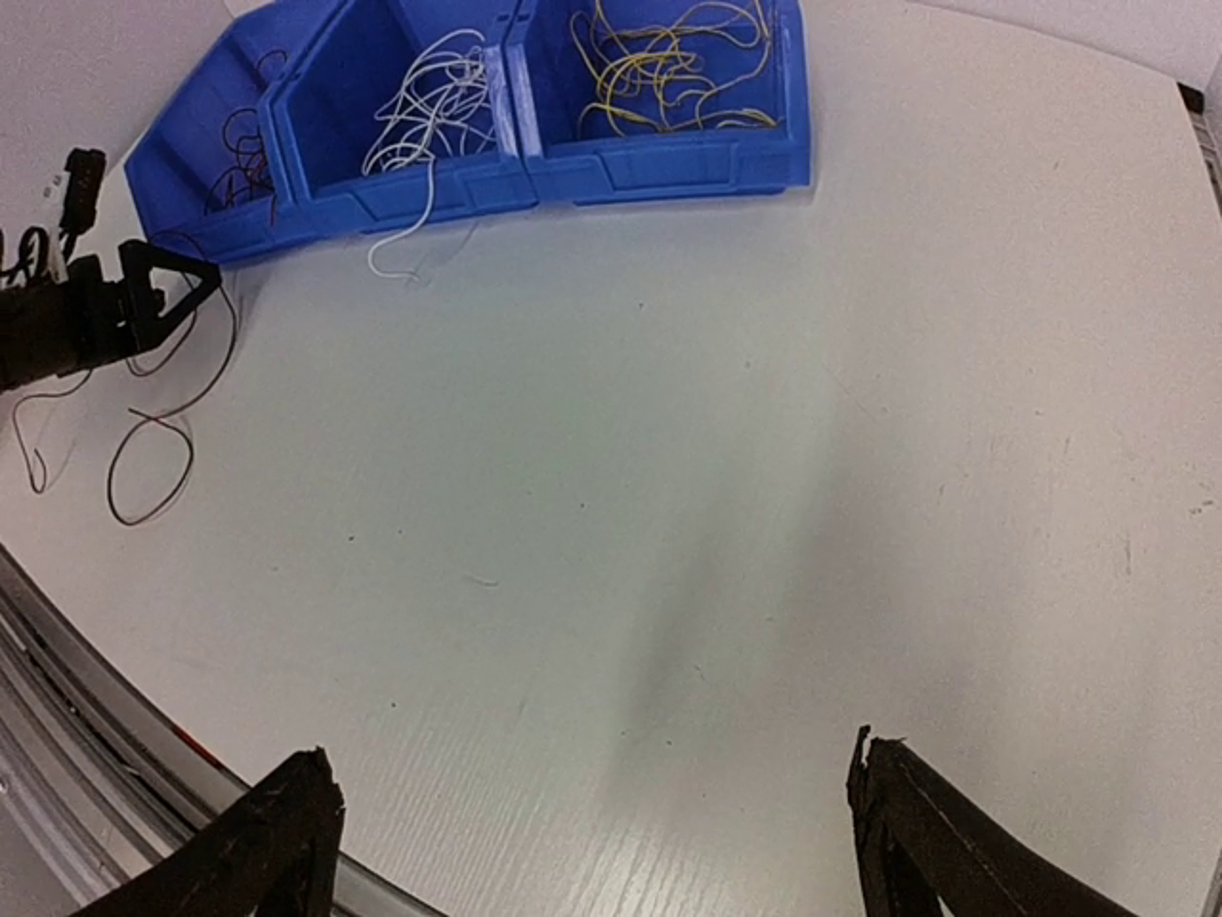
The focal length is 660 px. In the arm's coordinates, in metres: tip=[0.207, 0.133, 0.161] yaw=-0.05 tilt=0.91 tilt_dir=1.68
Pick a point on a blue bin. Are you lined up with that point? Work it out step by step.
Blue bin: pixel (592, 167)
Where the gripper would land if lowered straight down: (680, 761)
Error right in the image: about -0.022 m
Error up in the image: about 0.288 m
Image right, in the arm's axes = (cos(yaw), sin(yaw)) = (cos(-0.05), sin(-0.05)) = (0.999, -0.050)
Image up, in the arm's axes = (-sin(yaw), cos(yaw)) = (0.050, 0.999)
Move = error right * image right + error up * image up = -0.022 * (0.999, -0.050) + 0.288 * (0.050, 0.999) = (-0.008, 0.289) m
Goal = tip + move = (0.207, 0.133) + (-0.008, 0.289) = (0.199, 0.422) m
Length of the move = sqrt((-0.008)^2 + 0.289^2) = 0.289 m
Lined up (within 0.02 m)? 0.289 >= 0.02, so no
